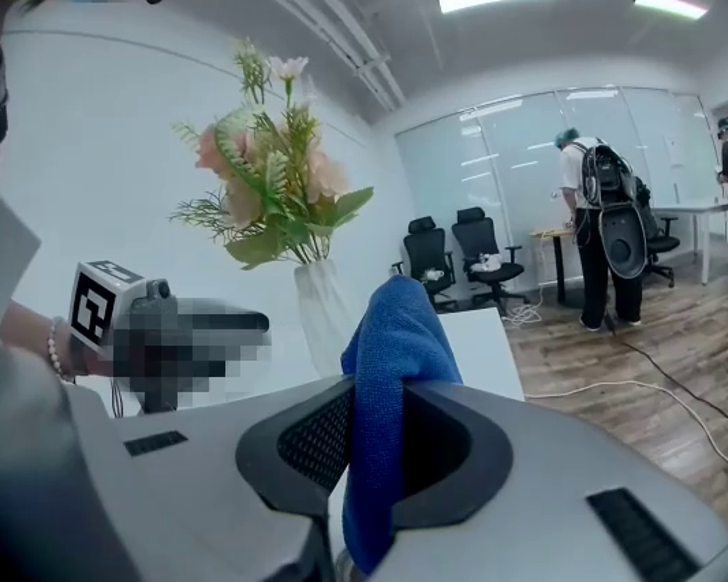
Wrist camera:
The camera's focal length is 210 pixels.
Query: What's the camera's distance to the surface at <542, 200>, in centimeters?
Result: about 172.0 cm
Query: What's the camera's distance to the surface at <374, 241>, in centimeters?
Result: about 193.6 cm
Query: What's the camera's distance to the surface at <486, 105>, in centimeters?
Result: about 163.0 cm
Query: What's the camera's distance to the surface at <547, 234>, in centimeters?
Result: about 140.0 cm
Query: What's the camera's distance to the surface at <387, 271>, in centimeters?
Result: about 210.0 cm
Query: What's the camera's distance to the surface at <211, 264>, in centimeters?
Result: about 71.3 cm
